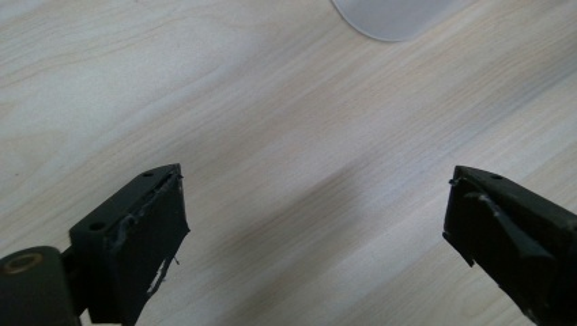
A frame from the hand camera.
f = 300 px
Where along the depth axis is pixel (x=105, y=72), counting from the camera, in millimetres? 128mm
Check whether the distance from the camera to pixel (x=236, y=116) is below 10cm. No
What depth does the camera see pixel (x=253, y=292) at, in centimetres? 13.0cm
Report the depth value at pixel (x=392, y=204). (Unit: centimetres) 14.0cm
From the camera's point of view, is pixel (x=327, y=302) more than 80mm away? Yes
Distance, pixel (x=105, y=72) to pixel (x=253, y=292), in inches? 4.6in
